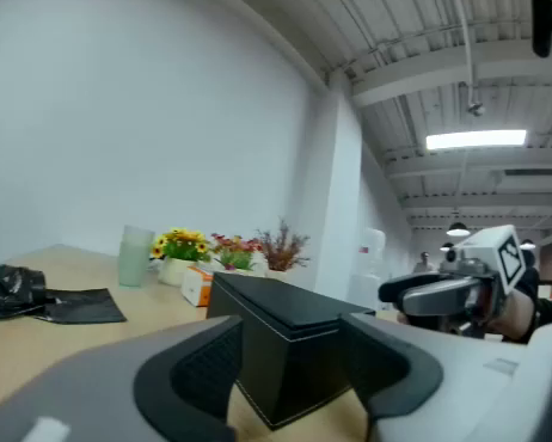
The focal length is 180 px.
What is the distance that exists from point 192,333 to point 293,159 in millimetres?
1490

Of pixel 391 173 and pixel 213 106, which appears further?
pixel 391 173

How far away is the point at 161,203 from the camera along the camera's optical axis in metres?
0.838

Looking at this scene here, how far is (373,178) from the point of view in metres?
2.743

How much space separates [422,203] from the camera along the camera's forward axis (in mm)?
3630

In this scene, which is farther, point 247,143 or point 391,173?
point 391,173

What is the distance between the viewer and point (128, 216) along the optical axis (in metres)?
0.736

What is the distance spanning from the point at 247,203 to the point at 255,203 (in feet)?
0.179

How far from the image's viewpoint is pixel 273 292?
0.202 m

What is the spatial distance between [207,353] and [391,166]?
13.165ft

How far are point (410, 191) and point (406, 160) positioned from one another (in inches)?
47.56

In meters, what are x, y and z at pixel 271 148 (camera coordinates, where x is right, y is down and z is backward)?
(-0.036, -0.540, -1.299)

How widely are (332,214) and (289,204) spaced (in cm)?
33.7

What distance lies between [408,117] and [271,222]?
8.852 ft

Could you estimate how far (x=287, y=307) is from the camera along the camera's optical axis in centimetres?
14.6

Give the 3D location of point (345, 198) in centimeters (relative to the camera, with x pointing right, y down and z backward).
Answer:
(59.2, -19.3, -145.5)

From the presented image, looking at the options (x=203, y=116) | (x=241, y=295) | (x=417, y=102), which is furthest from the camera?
(x=417, y=102)

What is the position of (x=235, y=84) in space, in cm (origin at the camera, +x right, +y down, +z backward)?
(-29.6, -96.8, -110.6)

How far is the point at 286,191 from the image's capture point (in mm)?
1371

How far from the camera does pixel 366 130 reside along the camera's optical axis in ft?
8.357

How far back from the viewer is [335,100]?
1596mm

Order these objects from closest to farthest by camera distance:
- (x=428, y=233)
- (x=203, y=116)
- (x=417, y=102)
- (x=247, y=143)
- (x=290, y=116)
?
(x=203, y=116) < (x=247, y=143) < (x=290, y=116) < (x=417, y=102) < (x=428, y=233)

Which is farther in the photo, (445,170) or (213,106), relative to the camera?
(445,170)
